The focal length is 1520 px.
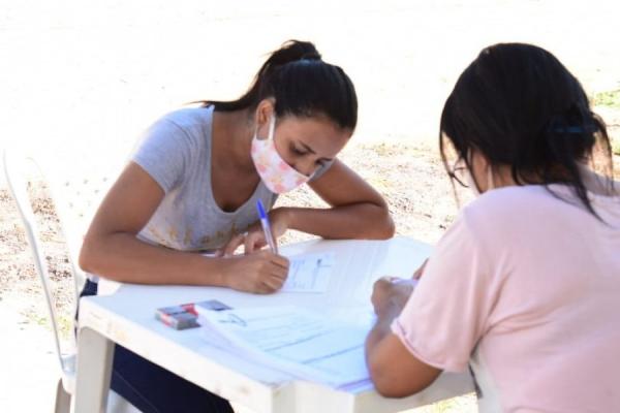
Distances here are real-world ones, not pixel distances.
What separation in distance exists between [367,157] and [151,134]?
543 cm

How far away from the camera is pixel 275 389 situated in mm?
2173

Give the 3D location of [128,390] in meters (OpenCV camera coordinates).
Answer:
(-0.37, 0.38, 3.11)

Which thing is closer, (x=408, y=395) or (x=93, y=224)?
(x=408, y=395)

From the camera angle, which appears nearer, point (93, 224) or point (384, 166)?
point (93, 224)

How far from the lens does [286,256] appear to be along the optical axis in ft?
11.1

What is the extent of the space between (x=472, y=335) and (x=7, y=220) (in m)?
5.17

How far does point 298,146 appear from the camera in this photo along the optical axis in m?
3.29

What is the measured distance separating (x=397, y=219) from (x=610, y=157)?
4.96 meters

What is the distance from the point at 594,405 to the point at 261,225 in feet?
4.90

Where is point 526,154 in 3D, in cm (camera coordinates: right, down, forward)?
(31, -7, 217)

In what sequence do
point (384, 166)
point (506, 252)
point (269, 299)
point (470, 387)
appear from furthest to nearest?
point (384, 166) > point (269, 299) > point (470, 387) > point (506, 252)

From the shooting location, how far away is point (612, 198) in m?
2.17

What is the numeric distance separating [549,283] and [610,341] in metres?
0.12

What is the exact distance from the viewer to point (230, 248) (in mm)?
3386

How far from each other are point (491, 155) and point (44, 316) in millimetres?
3625

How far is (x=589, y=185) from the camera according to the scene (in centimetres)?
218

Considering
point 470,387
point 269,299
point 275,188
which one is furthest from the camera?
point 275,188

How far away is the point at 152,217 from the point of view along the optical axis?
3397mm

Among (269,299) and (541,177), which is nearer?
(541,177)

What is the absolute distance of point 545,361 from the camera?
208cm

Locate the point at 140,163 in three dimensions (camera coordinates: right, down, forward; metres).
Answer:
(-0.36, -0.09, 3.20)

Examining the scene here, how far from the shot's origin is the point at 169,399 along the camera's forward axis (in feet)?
10.2
